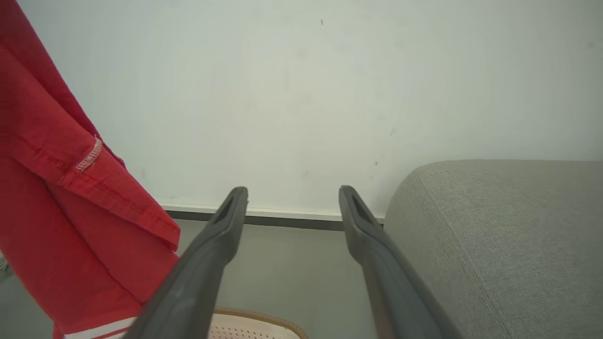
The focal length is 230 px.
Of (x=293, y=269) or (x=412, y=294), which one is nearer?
(x=412, y=294)

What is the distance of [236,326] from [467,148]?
649 mm

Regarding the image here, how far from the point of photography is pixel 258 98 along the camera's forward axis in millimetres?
571

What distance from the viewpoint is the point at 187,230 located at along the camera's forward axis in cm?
75.0

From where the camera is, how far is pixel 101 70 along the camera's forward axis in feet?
1.947

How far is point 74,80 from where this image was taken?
2.025ft

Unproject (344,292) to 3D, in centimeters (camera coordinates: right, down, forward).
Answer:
(10.6, 27.9, 57.0)

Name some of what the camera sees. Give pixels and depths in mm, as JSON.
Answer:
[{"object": "seat", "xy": [494, 236], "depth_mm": 273}, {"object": "hanging garment", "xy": [61, 198], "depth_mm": 182}]

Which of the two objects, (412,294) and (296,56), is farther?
(296,56)

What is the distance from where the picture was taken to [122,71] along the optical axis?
58.7 centimetres

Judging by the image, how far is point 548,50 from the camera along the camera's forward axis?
0.428m

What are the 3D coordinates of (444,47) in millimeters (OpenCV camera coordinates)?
(293, -276, 460)

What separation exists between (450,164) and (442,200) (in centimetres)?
11.6

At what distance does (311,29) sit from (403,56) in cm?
20.3

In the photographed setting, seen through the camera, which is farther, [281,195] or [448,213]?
[281,195]

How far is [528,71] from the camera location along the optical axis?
0.454 m

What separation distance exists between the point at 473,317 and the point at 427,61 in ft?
1.568

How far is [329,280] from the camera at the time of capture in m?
0.599
